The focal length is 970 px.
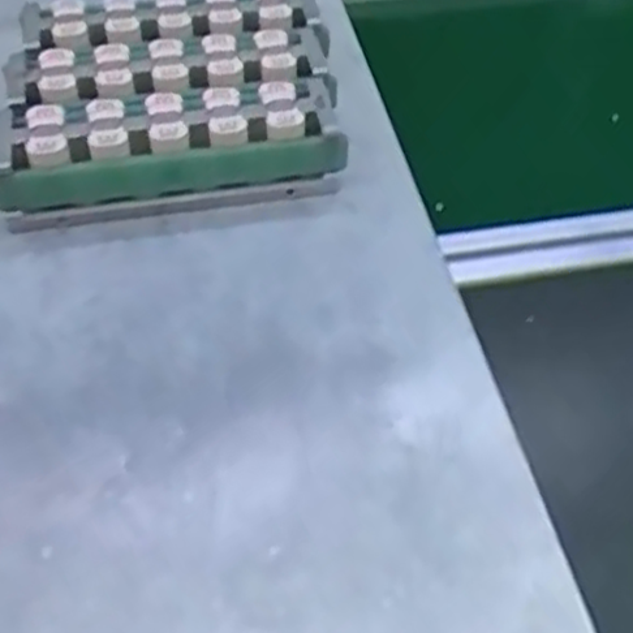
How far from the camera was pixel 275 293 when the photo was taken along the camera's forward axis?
1.710ft

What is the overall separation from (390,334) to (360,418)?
0.060m

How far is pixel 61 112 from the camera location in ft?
1.846

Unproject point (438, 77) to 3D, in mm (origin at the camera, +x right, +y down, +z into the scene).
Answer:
(111, -219, 870)

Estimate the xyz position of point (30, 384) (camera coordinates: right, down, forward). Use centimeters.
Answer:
(-13.8, 3.3, 47.5)

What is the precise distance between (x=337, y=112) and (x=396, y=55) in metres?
0.274

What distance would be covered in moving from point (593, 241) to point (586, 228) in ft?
0.042

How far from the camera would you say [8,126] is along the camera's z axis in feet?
1.834

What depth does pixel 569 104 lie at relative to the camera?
953 millimetres

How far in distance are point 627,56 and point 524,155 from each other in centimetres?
14.5

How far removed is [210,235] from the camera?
55.5 centimetres

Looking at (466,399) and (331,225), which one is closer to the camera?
(466,399)

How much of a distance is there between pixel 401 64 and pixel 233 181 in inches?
13.28

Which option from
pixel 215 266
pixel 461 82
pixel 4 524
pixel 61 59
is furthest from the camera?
pixel 461 82

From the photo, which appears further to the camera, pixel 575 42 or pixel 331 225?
pixel 575 42

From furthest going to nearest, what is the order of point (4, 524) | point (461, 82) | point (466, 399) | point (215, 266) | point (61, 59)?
1. point (461, 82)
2. point (61, 59)
3. point (215, 266)
4. point (466, 399)
5. point (4, 524)

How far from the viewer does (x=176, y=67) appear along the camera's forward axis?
60.5cm

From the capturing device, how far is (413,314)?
519 mm

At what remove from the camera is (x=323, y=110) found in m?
0.575

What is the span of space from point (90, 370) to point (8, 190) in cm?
12.5

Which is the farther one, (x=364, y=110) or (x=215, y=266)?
(x=364, y=110)

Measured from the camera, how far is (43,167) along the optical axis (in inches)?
21.33

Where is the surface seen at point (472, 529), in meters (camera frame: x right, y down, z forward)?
(0.068, 0.093, 0.425)
